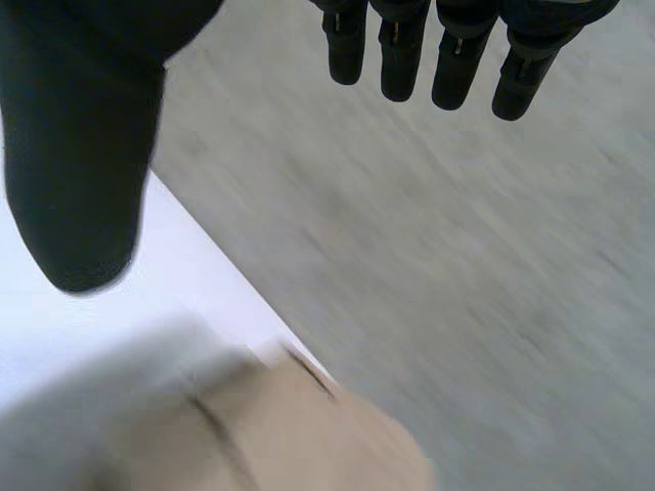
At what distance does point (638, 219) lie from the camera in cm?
50.5

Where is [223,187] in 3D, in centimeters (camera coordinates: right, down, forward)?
(-14.0, -7.6, 56.4)

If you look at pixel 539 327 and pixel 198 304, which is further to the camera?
pixel 539 327

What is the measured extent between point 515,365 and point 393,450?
310mm

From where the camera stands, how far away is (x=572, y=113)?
50.1 cm

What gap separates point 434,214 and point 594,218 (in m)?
0.201

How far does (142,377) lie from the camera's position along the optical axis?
0.908 ft

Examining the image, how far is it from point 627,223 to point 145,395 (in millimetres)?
572

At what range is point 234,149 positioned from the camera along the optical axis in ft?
1.824

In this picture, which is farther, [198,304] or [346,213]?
[346,213]

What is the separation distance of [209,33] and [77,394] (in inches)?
19.12

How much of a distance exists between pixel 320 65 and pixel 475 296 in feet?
1.210

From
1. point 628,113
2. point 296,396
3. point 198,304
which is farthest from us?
point 628,113

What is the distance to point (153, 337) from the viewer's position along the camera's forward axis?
0.316 meters

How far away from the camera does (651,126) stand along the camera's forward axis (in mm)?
492

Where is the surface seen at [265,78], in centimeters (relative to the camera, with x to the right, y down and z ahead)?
(-7.9, -22.1, 54.1)

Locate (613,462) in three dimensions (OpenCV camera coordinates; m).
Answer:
(0.392, 0.299, 0.541)

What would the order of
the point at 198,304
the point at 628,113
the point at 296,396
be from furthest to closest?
the point at 628,113
the point at 198,304
the point at 296,396

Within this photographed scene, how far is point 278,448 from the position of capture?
22.0cm

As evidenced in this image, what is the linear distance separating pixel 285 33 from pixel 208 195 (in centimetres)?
24.2

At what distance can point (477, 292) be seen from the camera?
21.22 inches

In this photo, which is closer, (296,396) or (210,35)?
(296,396)

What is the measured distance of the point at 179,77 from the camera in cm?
55.4
